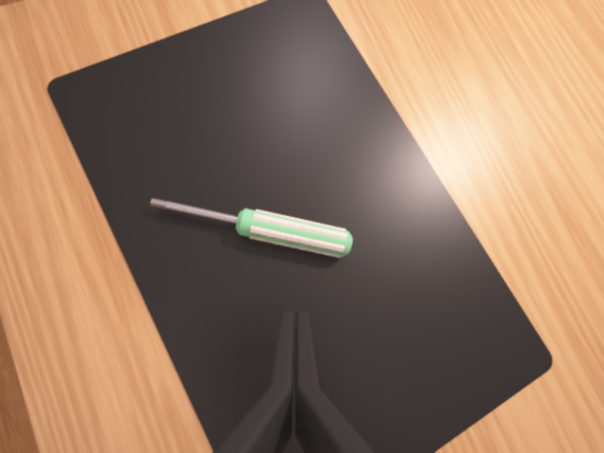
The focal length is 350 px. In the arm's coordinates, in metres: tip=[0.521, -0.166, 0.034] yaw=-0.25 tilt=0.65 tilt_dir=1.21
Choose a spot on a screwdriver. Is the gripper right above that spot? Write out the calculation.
Screwdriver: at (276, 228)
Spot straight below the gripper: (281, 320)
Gap right in the picture: about -0.004 m
Gap up in the picture: about 0.057 m
Picture right, in the arm's axes = (cos(yaw), sin(yaw)) = (cos(-0.25), sin(-0.25)) = (0.969, -0.247)
Picture up, in the arm's axes = (-sin(yaw), cos(yaw)) = (0.247, 0.969)
Move = gap right * picture right + gap up * picture up = -0.004 * (0.969, -0.247) + 0.057 * (0.247, 0.969) = (0.010, 0.056) m
Target = tip + move = (0.521, -0.166) + (0.010, 0.056) = (0.531, -0.110) m
Length of the move = sqrt(0.010^2 + 0.056^2) = 0.057 m
Lined up (within 0.02 m)? 0.057 >= 0.02, so no
